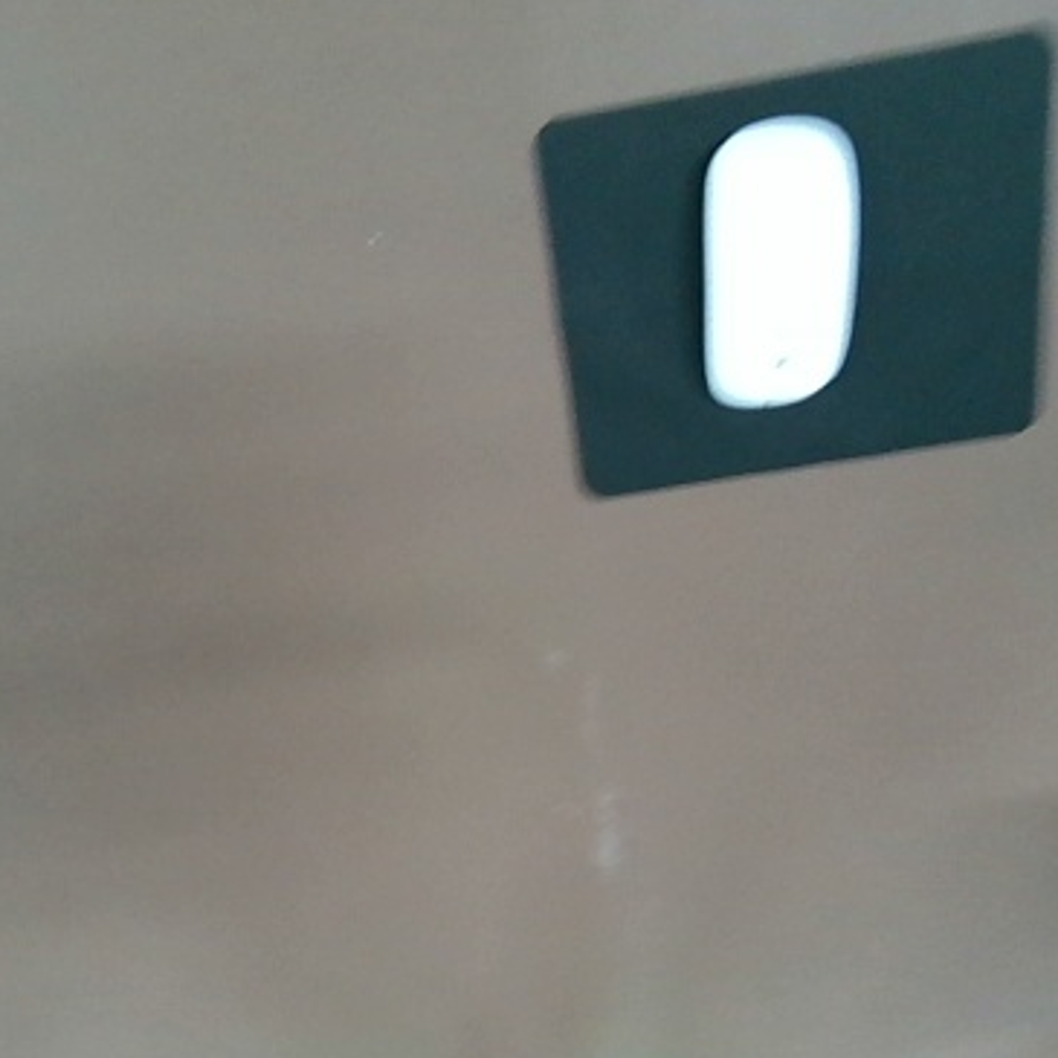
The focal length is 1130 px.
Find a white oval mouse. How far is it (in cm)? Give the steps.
Location: (786, 175)
Opposite edges: (782, 117), (782, 404)
Apparent size = 404 - 117 = 287 px
Real size ≈ 11.4 cm
Distance from the camera = focal length × real size / apparent size = 1130 × 11.4 / 287 = 44.9 cm
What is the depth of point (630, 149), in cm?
45.8
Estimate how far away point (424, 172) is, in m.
0.464
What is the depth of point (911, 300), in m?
0.481
